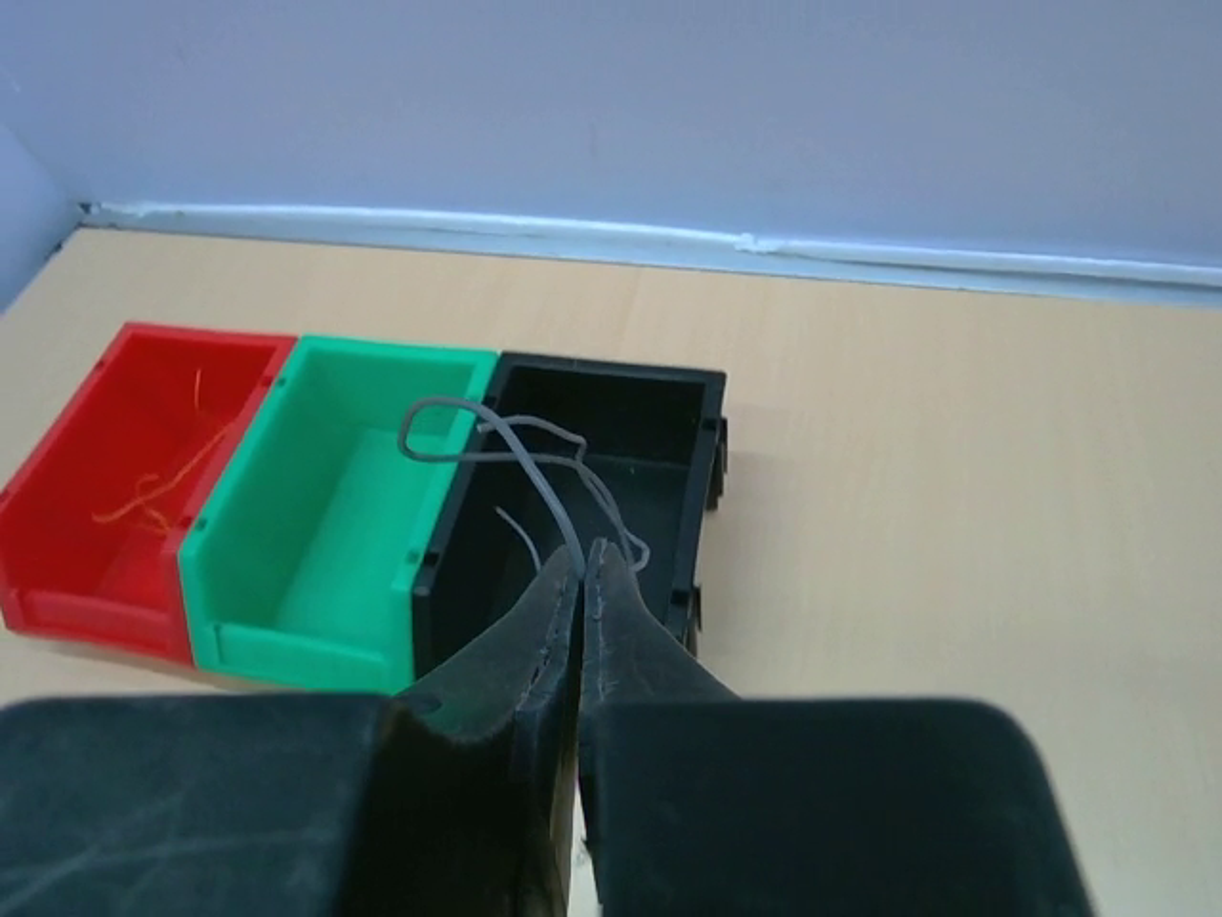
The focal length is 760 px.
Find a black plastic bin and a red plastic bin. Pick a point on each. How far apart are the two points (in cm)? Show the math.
Black plastic bin: pixel (652, 421), depth ≈ 40.4 cm
Red plastic bin: pixel (100, 507), depth ≈ 42.6 cm
Gap in the image plane ≈ 31.7 cm
Depth gap = 42.6 - 40.4 = 2.2 cm
Distance = sqrt(gap in the image plane^2 + depth gap^2) = sqrt(31.7^2 + 2.2^2) = 31.8 cm
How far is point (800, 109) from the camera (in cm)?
45.7
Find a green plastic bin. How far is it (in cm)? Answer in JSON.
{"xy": [298, 558], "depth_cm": 42.5}
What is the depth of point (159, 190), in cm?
65.2
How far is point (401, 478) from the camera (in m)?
0.453
